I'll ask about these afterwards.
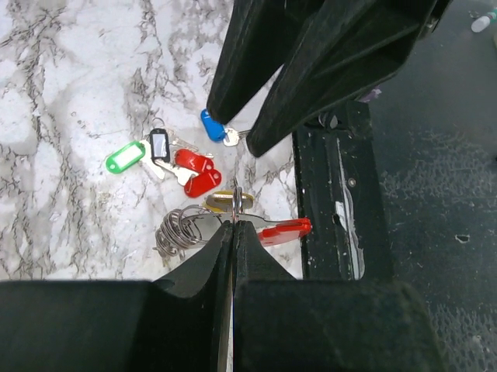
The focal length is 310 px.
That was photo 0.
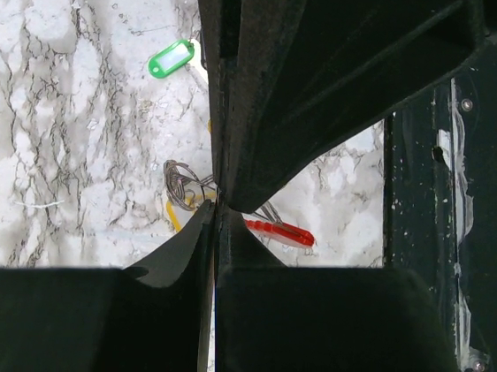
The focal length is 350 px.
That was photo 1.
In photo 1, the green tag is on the left.
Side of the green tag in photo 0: left.
